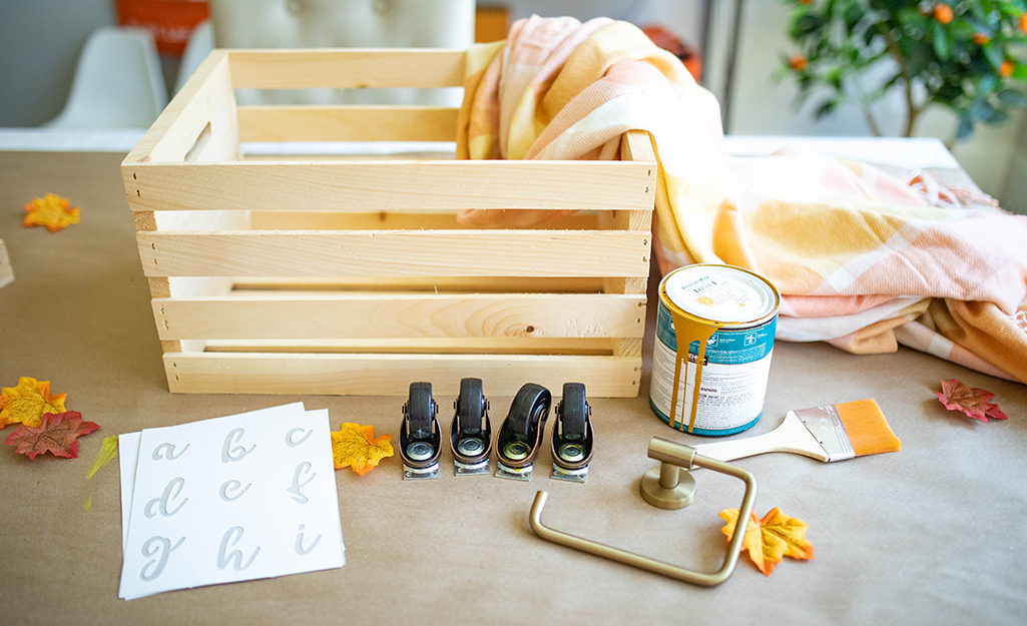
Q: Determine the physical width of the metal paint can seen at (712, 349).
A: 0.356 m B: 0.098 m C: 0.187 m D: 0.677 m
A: B
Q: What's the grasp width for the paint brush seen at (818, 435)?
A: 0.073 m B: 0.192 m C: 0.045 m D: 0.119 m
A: C
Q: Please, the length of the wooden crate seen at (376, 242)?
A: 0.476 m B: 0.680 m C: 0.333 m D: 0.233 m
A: A
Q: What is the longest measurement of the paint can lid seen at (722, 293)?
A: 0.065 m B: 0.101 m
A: B
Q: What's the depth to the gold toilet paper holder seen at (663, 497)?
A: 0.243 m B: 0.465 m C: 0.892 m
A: C
